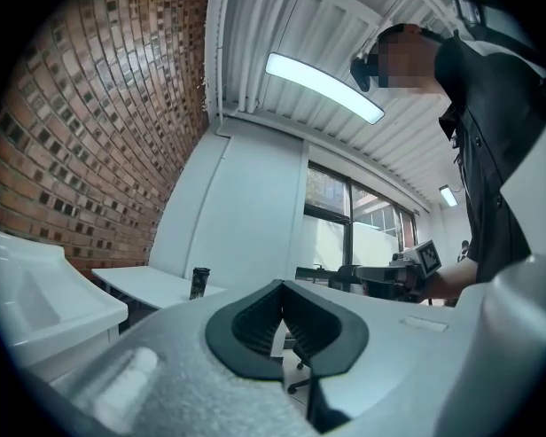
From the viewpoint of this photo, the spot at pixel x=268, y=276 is 46.2 inches away.
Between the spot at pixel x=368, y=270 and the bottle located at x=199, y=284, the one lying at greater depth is the bottle located at x=199, y=284.
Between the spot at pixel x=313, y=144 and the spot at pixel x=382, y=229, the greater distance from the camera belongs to the spot at pixel x=382, y=229.
